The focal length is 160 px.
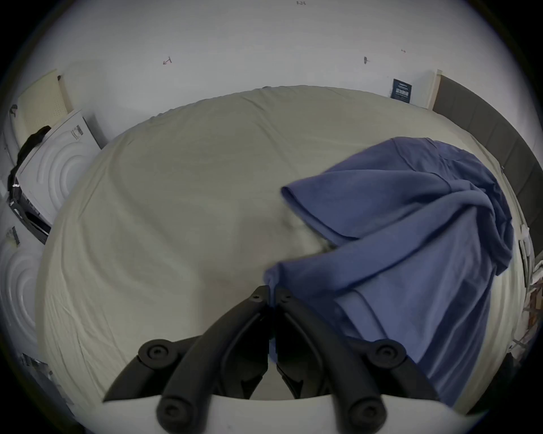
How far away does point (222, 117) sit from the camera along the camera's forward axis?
0.32 meters

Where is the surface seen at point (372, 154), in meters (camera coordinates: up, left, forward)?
(0.084, -0.134, 0.176)

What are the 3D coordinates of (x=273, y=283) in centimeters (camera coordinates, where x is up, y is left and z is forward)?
(-4.8, -0.1, 11.1)

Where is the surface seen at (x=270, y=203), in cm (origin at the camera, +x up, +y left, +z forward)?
(1.3, 0.1, 15.6)

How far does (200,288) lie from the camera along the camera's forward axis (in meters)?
0.11

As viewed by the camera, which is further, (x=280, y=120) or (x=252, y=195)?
(x=280, y=120)

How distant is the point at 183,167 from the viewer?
0.21m

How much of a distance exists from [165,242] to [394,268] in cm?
20.7

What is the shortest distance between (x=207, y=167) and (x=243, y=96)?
43.8 centimetres

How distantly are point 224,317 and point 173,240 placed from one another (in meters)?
0.11

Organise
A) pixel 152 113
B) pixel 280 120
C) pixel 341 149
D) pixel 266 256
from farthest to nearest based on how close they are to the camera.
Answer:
pixel 152 113
pixel 280 120
pixel 341 149
pixel 266 256

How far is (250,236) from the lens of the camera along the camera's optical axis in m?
0.14

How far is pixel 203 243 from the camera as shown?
0.14m

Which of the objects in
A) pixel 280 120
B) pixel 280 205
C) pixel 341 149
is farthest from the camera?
pixel 280 120

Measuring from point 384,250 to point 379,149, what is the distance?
0.511ft

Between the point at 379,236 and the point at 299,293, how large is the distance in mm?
78

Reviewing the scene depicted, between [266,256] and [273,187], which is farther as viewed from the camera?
[273,187]

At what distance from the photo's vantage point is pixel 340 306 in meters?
0.09

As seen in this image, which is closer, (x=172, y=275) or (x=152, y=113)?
(x=172, y=275)

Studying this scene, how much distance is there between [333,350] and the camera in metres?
0.04

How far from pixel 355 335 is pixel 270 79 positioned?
2.917ft

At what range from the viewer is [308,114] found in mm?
290

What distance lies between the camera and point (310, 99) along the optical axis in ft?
1.21
